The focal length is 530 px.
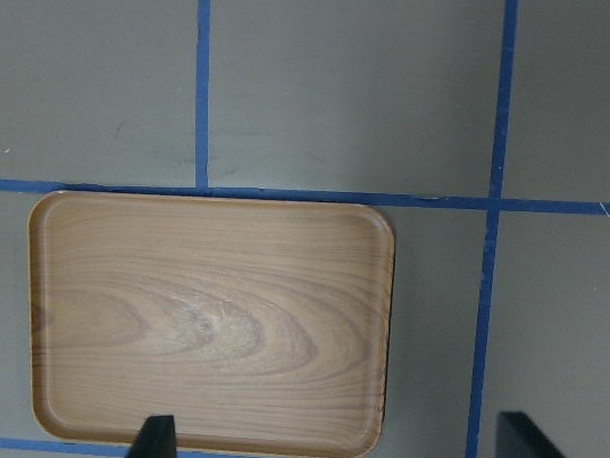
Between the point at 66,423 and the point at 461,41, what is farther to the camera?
the point at 66,423

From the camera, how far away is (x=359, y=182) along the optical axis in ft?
1.46

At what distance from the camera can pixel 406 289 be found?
452 mm

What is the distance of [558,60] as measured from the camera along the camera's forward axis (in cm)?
42.8

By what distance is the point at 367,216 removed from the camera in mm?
443

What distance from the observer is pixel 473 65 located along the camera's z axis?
0.43 m

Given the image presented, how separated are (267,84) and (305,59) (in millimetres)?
37

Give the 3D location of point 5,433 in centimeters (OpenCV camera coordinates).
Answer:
(-27.9, 19.0, 47.9)

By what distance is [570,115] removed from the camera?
17.01 inches

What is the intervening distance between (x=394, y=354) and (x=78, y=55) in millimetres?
370

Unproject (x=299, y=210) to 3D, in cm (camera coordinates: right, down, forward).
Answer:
(-0.5, -1.5, 44.6)

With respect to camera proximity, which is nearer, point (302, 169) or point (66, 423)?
point (302, 169)

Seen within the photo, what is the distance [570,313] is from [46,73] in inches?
19.20

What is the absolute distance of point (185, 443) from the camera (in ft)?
1.54

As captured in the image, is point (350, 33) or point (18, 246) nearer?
point (350, 33)

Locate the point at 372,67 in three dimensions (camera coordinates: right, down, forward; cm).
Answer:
(5.4, -13.2, 43.4)

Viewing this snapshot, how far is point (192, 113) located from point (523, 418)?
36.9 centimetres

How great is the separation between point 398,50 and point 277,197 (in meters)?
0.15

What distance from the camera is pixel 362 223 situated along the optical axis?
0.45 m

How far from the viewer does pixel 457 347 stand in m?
0.46

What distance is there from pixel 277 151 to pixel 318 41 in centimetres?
9.5
